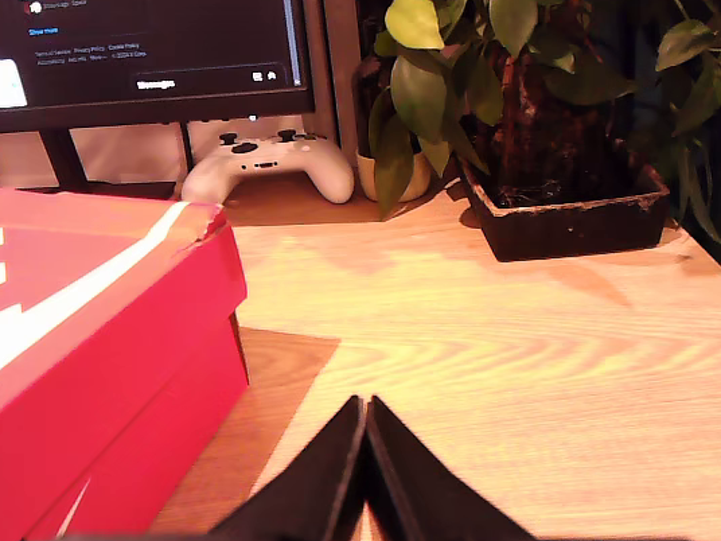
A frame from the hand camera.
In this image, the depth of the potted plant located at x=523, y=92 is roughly 44.9 centimetres.
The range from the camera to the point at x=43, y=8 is 42.4 centimetres.
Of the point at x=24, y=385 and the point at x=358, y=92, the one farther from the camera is the point at x=358, y=92.
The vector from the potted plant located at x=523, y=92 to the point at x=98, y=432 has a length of 36.4 centimetres.
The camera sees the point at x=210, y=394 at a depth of 30.6 centimetres.
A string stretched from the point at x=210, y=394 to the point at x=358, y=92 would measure 31.4 centimetres.
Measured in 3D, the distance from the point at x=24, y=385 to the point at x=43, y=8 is 33.7 centimetres.
